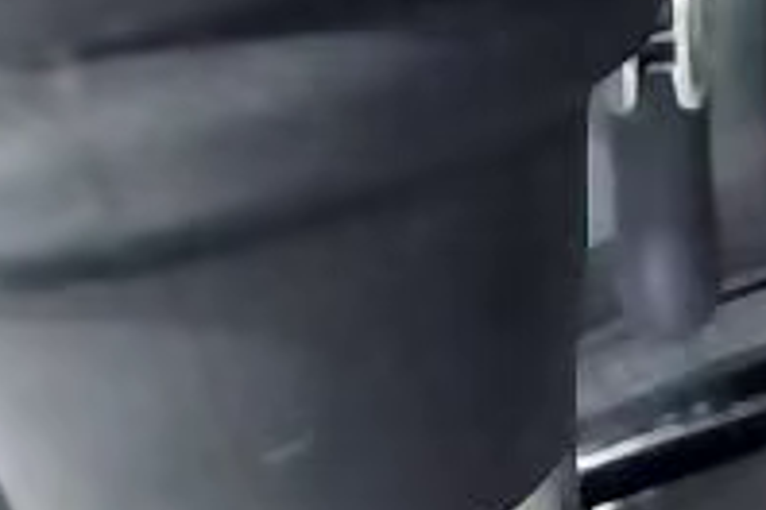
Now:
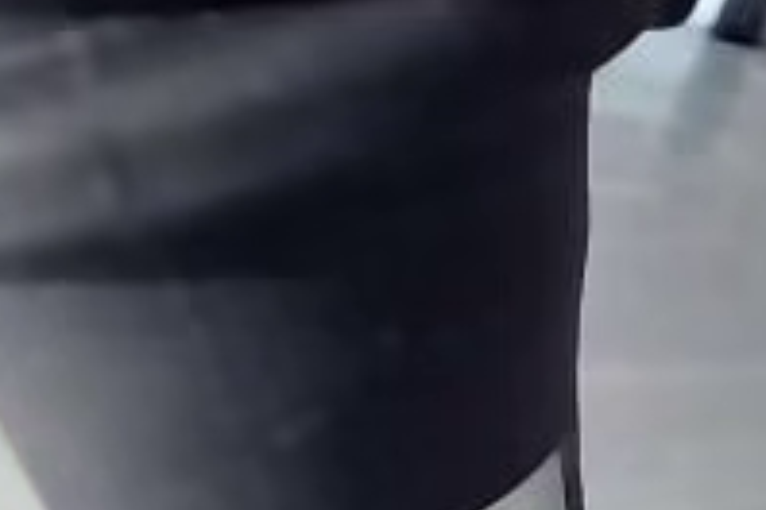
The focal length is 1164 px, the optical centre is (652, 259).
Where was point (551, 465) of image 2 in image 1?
on the gripper
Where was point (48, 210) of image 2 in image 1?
on the gripper
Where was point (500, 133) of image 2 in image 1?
on the gripper
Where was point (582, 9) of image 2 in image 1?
on the gripper
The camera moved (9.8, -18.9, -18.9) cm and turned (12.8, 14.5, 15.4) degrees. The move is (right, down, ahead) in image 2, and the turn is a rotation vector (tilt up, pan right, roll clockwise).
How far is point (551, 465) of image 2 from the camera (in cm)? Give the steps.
Same point in image 1: it moves with the camera, so can't triangulate
Depth ~ 7.0 cm
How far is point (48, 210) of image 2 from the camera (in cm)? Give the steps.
Same point in image 1: it moves with the camera, so can't triangulate
Depth ~ 5.3 cm
